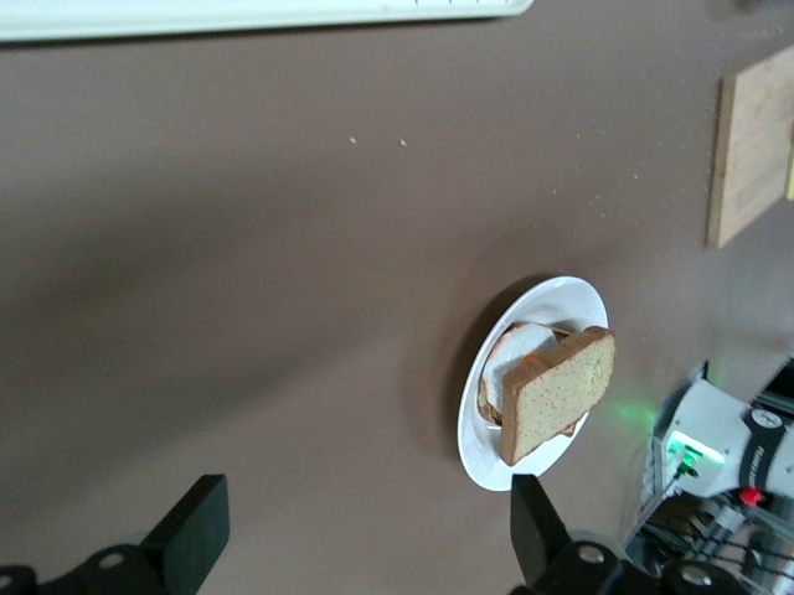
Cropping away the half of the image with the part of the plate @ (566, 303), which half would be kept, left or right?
left
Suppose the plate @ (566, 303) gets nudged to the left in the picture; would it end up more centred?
yes
